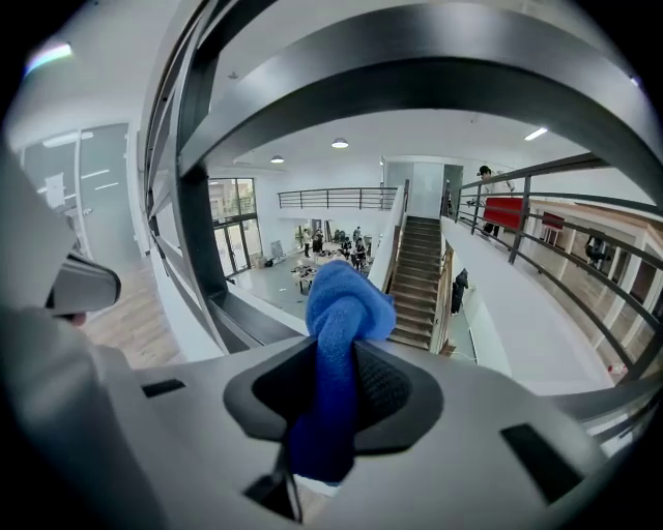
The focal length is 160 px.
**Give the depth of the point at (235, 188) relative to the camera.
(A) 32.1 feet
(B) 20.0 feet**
(B)

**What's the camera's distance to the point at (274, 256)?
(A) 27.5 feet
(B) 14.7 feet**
(A)

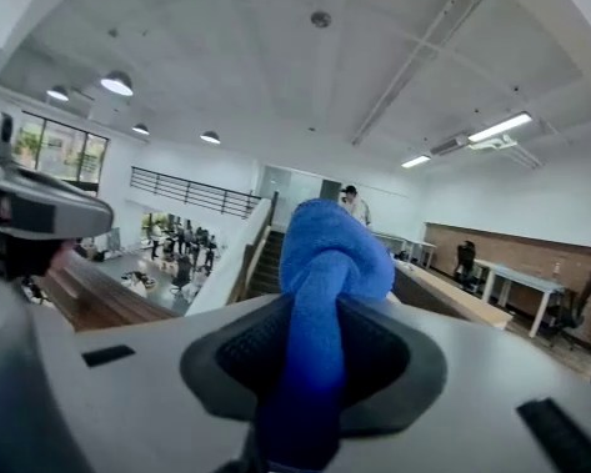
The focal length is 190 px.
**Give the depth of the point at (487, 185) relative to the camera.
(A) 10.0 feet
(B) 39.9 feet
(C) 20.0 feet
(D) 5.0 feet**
(A)

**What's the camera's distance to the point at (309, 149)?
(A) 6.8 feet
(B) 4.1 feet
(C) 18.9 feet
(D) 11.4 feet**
(C)

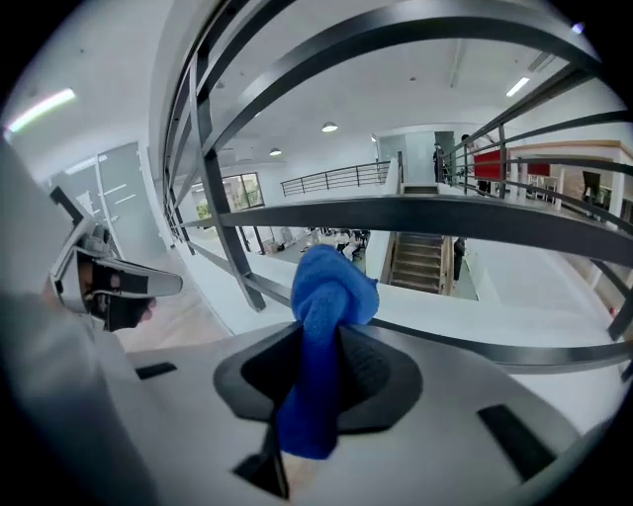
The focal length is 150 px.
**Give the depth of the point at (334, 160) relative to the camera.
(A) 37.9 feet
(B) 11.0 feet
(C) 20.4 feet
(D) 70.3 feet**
(C)

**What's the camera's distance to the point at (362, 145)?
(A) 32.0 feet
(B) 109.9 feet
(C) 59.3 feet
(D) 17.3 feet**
(D)

